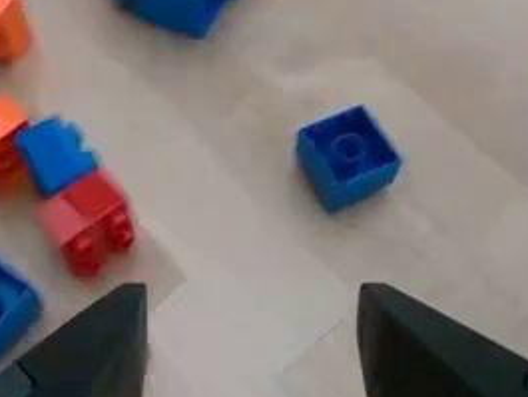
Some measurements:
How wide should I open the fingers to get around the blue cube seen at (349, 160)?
That'd be about 36 millimeters.
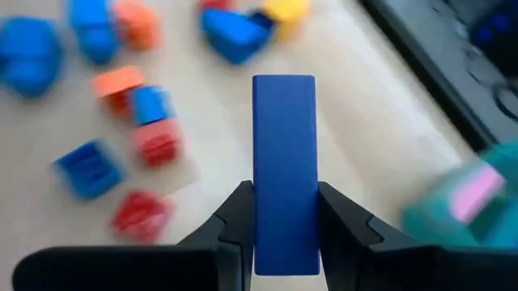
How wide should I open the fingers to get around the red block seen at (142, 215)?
That'd be about 33 millimeters.
